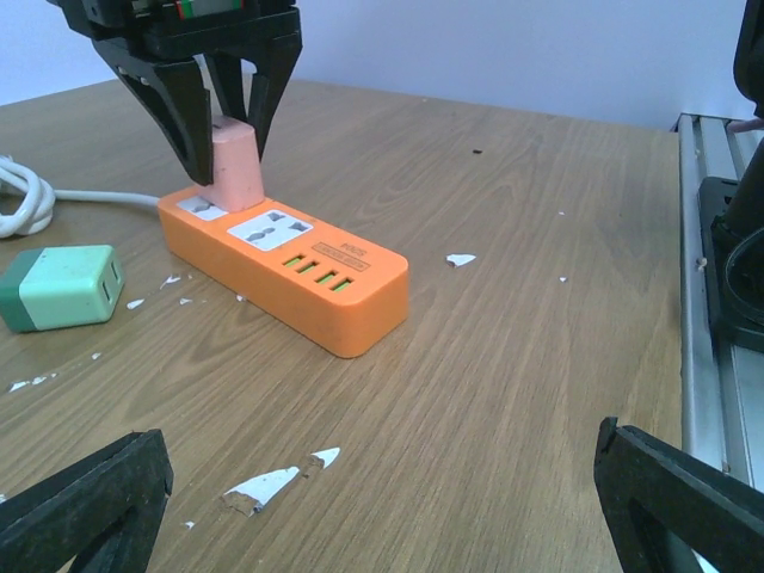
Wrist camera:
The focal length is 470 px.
If a robot told to pick up whichever of the teal adapter at [54, 287] or the orange power strip at [330, 283] is on the left grabbed the wrong one, which did it grab?
the orange power strip
If x runs from the photo's left edge rightward, is the teal adapter at [54, 287]'s x minus the orange power strip at [330, 283]'s x negative?
yes
